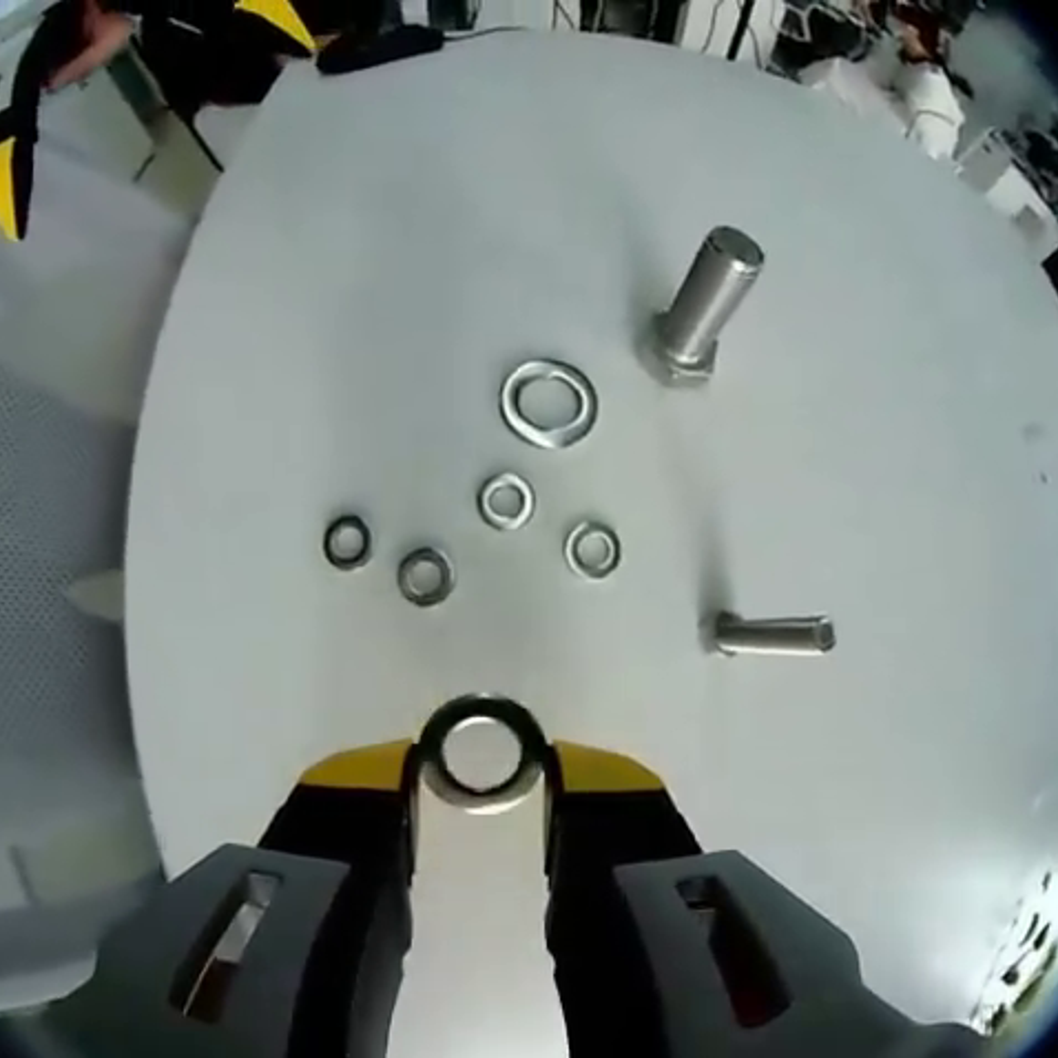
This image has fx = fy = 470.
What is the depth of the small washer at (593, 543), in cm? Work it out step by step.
Actual size ≈ 1.9 cm
Endpoints: (593, 521), (593, 578)
Size in pixels = 578 - 521 = 57 px
Distance = focal length * actual size / size in pixels = 470 * 1.9 / 57 = 15.7 cm
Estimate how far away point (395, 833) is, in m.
0.07
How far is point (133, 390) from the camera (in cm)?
19.9
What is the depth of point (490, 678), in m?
0.15
